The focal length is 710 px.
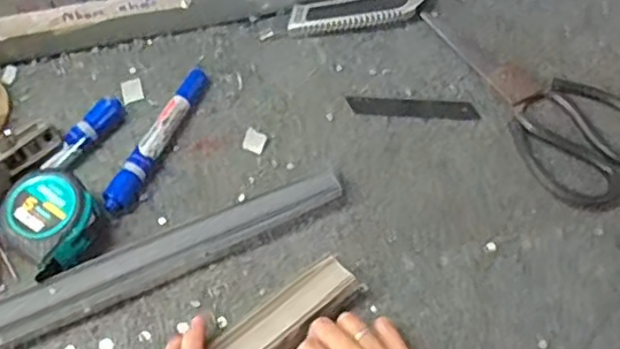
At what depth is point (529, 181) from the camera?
531mm

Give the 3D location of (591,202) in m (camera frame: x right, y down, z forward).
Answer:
(0.205, 0.020, 0.522)

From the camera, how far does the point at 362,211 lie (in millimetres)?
521

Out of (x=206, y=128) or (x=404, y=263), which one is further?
(x=206, y=128)

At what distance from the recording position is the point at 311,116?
0.559 meters

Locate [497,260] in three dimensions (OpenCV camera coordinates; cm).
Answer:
(13.2, 6.0, 50.5)

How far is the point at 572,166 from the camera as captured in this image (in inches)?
20.99

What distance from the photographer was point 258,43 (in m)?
0.591

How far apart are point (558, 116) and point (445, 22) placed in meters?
0.123

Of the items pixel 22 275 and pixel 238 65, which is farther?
pixel 238 65

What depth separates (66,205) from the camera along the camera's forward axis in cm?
48.6

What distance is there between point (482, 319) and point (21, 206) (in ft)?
1.058

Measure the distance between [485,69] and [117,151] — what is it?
0.991 feet

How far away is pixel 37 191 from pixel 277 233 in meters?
0.172

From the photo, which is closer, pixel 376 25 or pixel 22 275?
pixel 22 275

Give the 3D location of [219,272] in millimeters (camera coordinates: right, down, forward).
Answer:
(-65, 69, 504)

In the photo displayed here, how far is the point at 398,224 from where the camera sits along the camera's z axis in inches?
20.32

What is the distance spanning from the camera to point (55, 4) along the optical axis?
0.547 meters

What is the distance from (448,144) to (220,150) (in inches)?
6.95

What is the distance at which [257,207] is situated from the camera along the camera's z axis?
52.6 centimetres

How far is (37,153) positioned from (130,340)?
6.23 inches
